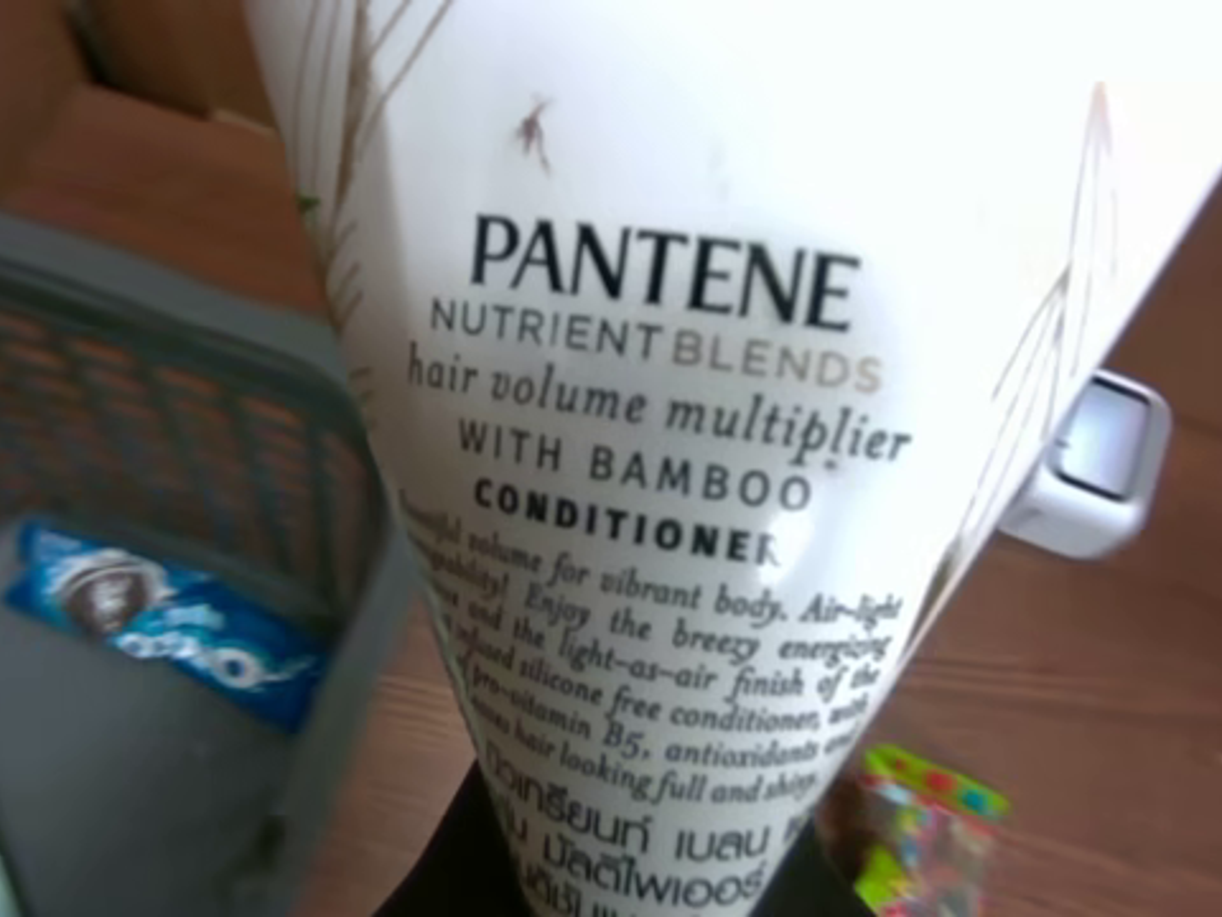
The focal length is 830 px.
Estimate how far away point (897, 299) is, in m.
0.052
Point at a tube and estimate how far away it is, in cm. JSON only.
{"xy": [744, 243], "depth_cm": 5.1}
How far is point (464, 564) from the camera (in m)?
0.060
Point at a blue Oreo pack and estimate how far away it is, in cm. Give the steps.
Pixel: (156, 610)
Opposite edges: (147, 659), (187, 568)
Size in pixels = sqrt((187 - 147)^2 + (659 - 568)^2) = 99 px
Physical size: about 5.2 cm
Distance from the camera = focal length * physical size / size in pixels = 830 * 5.2 / 99 = 43.6 cm
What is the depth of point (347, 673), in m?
0.253
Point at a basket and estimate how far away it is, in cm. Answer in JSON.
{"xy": [36, 380], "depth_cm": 35.9}
